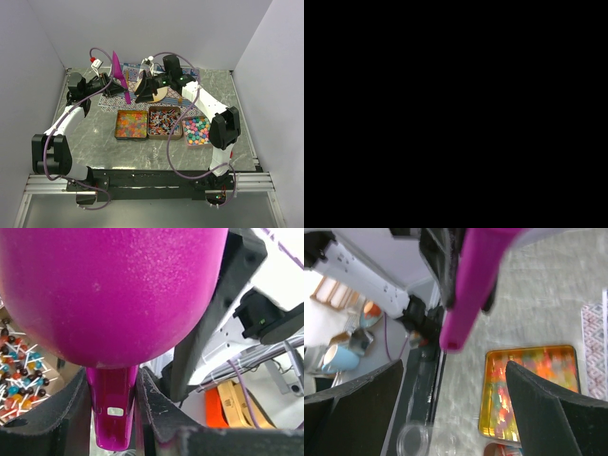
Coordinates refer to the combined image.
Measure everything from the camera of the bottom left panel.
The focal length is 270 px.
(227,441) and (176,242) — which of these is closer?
(227,441)

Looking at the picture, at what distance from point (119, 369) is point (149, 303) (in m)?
0.038

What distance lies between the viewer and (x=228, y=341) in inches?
20.12

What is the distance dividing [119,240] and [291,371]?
1.044 metres

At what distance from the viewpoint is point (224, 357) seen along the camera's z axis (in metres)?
0.536

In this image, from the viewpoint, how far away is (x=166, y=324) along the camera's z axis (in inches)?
3.07

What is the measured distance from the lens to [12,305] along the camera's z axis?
0.077 meters

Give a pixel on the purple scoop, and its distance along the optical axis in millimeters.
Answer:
(107, 262), 63 millimeters

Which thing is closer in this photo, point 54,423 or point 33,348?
point 54,423

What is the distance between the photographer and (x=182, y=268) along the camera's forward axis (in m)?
0.070

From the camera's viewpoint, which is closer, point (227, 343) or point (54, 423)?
point (54, 423)

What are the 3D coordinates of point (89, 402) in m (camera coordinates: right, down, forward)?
(-0.021, 0.021, 0.093)

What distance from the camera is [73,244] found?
2.38 inches

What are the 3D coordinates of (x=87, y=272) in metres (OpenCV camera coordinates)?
(-0.015, -0.016, 0.064)

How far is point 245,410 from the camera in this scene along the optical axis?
97.4cm

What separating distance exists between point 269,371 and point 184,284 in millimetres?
1015

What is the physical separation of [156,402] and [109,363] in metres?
0.023

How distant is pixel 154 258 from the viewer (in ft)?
0.214
